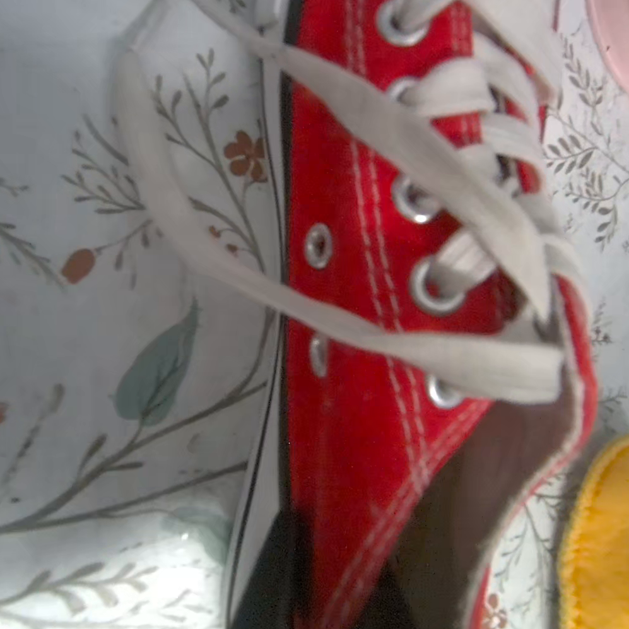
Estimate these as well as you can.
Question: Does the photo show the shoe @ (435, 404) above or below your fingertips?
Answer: above

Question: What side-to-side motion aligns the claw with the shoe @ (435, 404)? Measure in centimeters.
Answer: right by 1.9

